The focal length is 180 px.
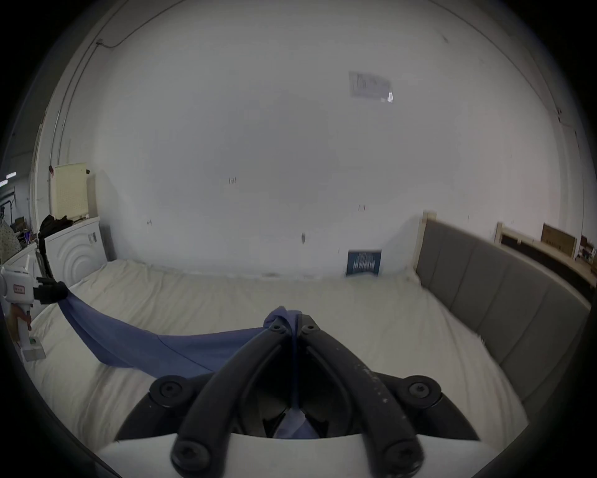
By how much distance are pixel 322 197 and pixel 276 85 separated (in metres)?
0.601

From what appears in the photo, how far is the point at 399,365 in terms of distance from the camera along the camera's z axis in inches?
12.53

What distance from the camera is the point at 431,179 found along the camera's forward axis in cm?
70.8

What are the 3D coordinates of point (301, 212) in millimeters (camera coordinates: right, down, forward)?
(11, -124, 801)

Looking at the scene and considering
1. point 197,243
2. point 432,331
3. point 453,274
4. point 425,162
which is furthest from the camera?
point 197,243

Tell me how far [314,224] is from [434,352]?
687 mm

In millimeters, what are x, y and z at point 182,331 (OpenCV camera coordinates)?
(-362, 287, 424)

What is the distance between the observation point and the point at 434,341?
13.87 inches

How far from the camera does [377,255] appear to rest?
2.749 feet

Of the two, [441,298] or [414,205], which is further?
[414,205]

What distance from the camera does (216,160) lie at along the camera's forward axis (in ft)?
2.438

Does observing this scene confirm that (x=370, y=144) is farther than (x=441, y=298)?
Yes

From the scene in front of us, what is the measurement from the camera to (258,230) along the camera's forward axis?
835 mm

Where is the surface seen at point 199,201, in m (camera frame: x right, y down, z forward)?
(-0.510, -0.195, 0.804)

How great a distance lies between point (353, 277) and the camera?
80.7 centimetres

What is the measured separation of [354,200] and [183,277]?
0.915m

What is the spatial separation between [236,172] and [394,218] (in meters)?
0.791

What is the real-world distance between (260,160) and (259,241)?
1.270 feet

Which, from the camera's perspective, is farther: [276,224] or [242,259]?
[242,259]

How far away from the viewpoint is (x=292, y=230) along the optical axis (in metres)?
0.826

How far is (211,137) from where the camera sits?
2.320 ft

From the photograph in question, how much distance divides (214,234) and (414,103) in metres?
1.259

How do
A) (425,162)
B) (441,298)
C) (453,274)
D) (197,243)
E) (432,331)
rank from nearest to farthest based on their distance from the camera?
1. (432,331)
2. (453,274)
3. (441,298)
4. (425,162)
5. (197,243)
